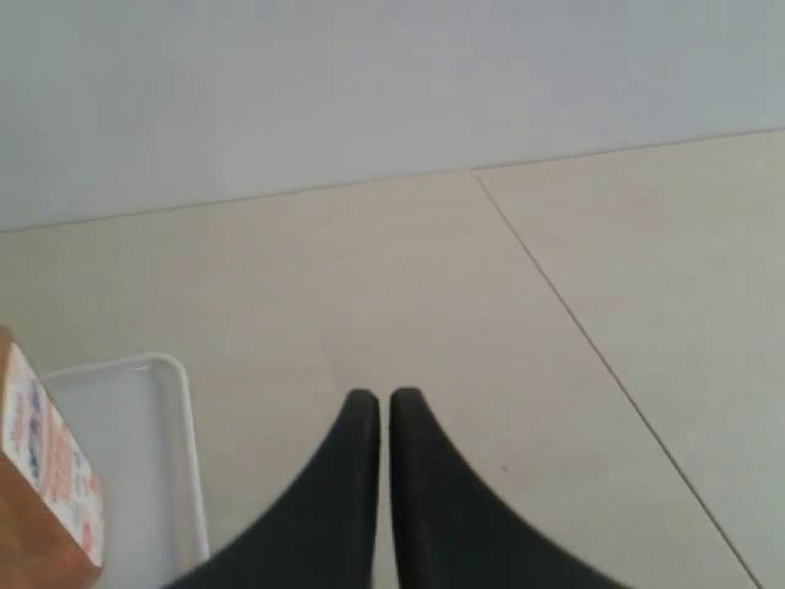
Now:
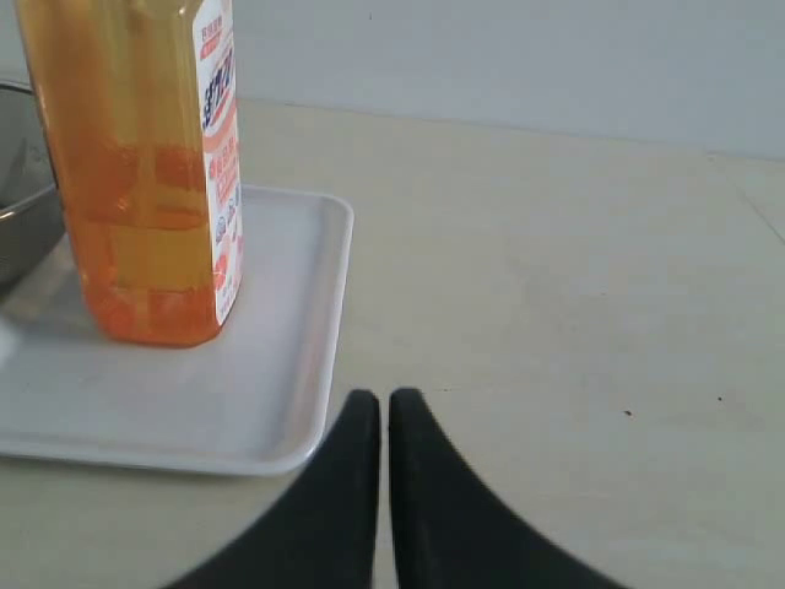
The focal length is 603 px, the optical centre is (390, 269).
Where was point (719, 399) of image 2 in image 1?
[507, 467]
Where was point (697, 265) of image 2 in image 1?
[480, 323]
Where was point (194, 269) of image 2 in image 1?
[64, 559]
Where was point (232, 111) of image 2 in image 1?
[51, 419]
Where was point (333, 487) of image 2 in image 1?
on the gripper
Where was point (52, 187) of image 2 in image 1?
out of view
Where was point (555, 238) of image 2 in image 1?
[367, 331]
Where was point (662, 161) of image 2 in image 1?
[443, 198]
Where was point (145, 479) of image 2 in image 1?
out of view
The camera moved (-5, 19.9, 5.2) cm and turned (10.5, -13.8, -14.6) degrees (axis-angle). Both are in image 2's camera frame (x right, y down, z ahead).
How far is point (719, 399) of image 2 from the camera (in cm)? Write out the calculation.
Same point in image 1: (507, 467)
Lens distortion: small
Corrected for the turn = (507, 467) rotated by (-10.5, 13.8, 14.6) degrees = (605, 667)
Shift in y = 667 − 399 = 268 px
Pixels from centre = 667 − 269 = 398 px
Depth = (focal length × move down − pixels from centre × move ahead) / shift = (603 × 19.9 − 398 × 5.2) / 268 = (11999.7 − 2069.6) / 268 = 9930.1 / 268 = 37.1 cm
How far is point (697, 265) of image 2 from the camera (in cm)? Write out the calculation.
Same point in image 1: (480, 323)
Lens distortion: small
Corrected for the turn = (480, 323) rotated by (-10.5, 13.8, 14.6) degrees = (609, 488)
Shift in y = 488 − 265 = 223 px
Pixels from centre = 488 − 269 = 219 px
Depth = (focal length × move down − pixels from centre × move ahead) / shift = (603 × 19.9 − 219 × 5.2) / 223 = (11999.7 − 1138.8) / 223 = 10860.9 / 223 = 48.7 cm
